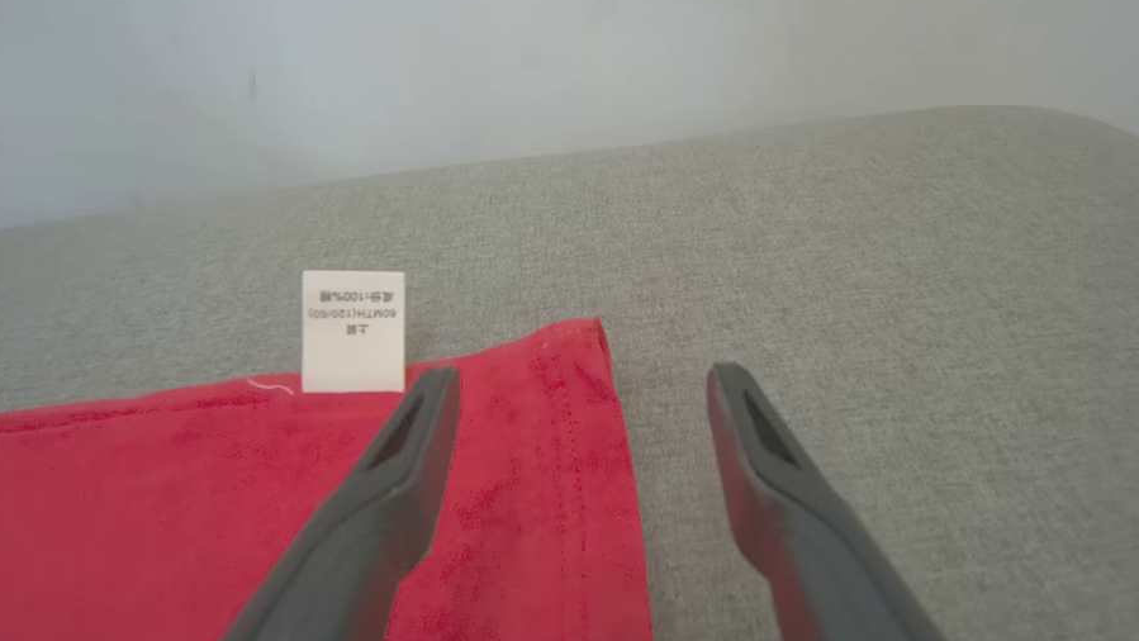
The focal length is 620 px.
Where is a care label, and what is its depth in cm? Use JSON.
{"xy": [351, 297], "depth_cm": 16.2}
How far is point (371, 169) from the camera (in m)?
0.419
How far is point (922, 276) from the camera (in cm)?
19.7
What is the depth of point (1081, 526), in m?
0.134
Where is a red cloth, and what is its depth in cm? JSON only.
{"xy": [36, 550], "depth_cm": 14.1}
